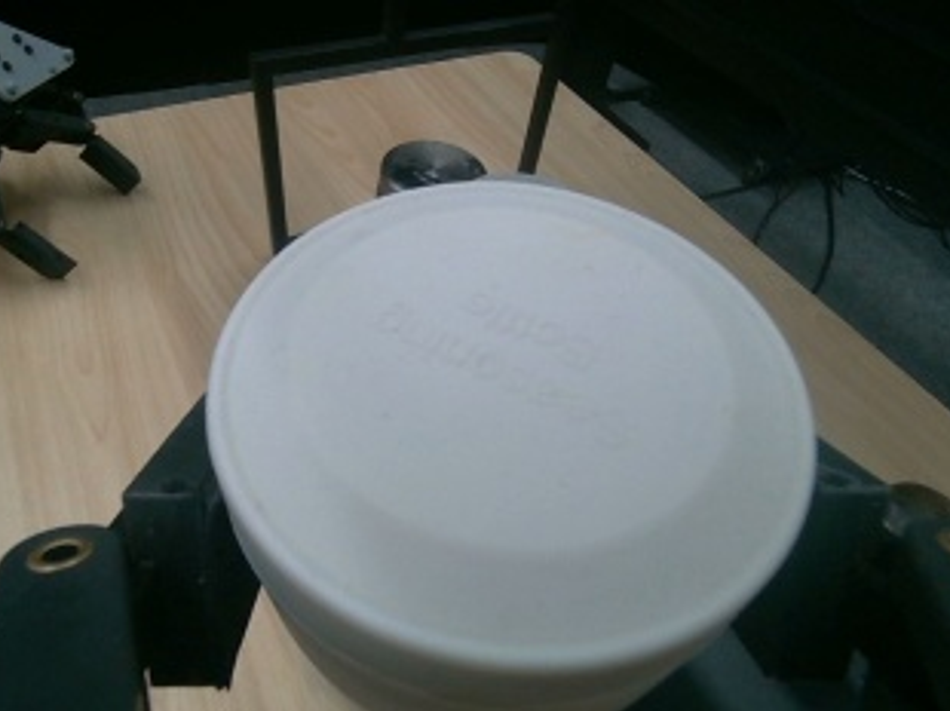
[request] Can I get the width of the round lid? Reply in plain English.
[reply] The span of the round lid from edge to edge is 2.3 in.
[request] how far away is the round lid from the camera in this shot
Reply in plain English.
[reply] The z-distance from the camera to the round lid is 2.6 in.
